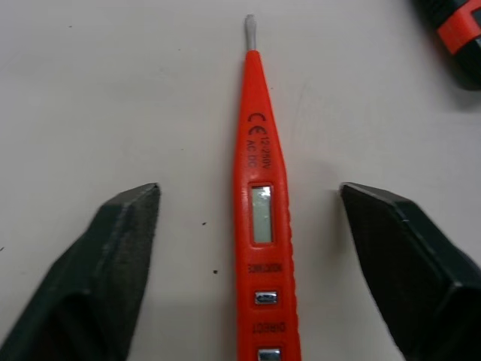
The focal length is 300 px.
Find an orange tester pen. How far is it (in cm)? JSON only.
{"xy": [267, 335], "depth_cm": 8.0}
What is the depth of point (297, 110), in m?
0.11
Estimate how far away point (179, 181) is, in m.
0.10
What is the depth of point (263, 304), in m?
0.08
